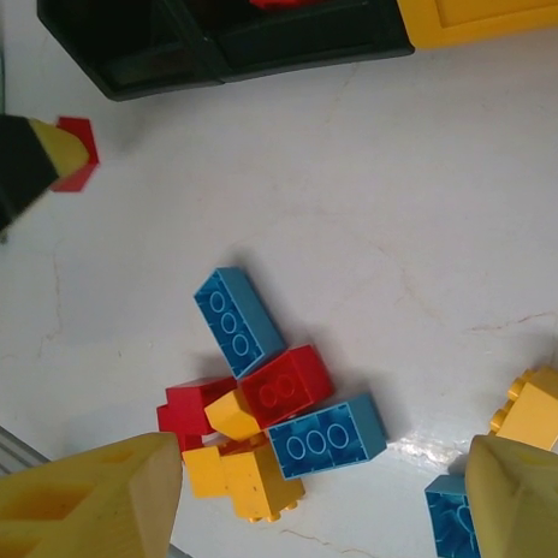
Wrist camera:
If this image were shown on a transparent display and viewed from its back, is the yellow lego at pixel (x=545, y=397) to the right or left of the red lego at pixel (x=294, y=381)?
Left
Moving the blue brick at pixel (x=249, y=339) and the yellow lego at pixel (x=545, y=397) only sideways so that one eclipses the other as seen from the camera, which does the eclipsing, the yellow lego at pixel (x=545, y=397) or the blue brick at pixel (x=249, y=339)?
The yellow lego
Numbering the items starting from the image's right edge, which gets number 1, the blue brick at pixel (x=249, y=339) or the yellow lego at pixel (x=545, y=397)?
The yellow lego
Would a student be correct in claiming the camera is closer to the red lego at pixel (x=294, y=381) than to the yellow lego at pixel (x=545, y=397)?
No
